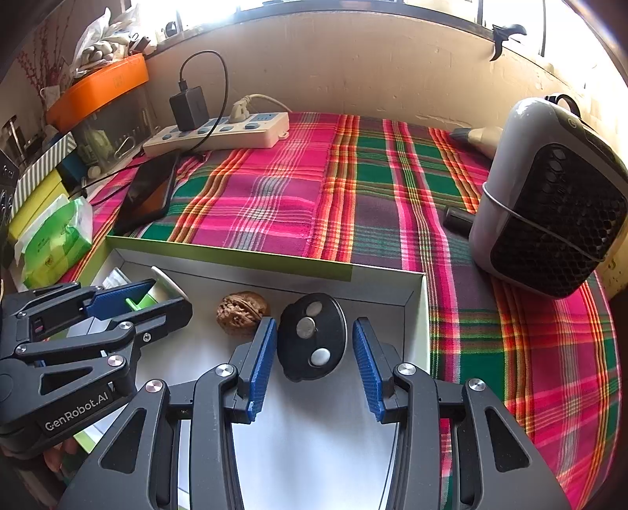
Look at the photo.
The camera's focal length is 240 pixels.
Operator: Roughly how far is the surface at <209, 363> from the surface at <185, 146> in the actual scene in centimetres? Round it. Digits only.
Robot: 31
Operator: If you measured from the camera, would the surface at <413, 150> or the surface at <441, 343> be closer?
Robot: surface at <441, 343>
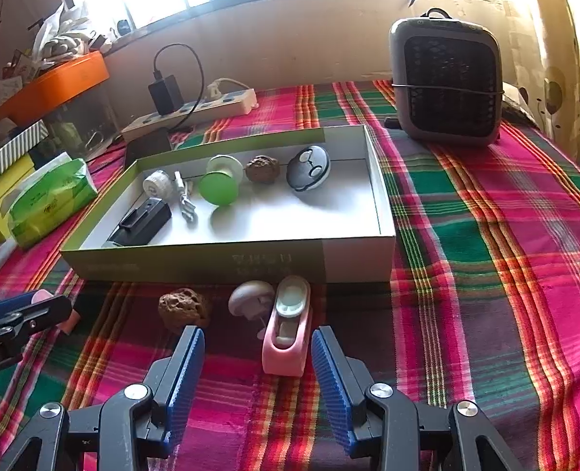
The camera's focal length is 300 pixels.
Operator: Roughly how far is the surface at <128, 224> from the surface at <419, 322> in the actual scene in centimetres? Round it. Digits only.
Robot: 22
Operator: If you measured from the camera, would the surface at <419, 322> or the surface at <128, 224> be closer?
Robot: surface at <419, 322>
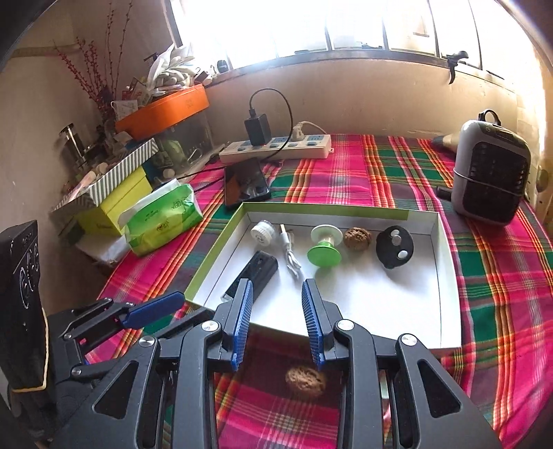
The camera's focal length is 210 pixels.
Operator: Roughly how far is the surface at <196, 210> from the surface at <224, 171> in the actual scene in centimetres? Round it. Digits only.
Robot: 15
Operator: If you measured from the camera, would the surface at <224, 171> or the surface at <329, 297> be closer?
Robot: surface at <329, 297>
